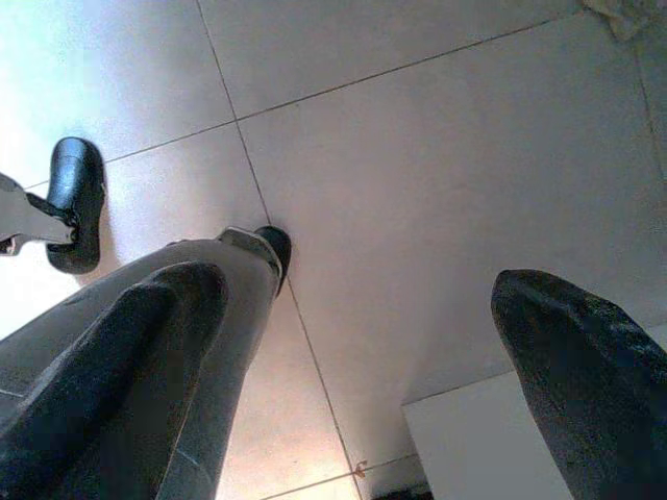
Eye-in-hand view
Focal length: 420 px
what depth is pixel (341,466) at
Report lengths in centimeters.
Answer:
70.0 centimeters
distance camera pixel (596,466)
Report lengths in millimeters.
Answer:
68 millimeters
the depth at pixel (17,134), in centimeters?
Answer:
62.1 centimeters
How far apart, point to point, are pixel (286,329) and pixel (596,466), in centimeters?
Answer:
61.4 centimeters
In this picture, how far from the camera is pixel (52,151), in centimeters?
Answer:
61.7 centimeters
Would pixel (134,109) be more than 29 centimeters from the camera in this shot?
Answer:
yes
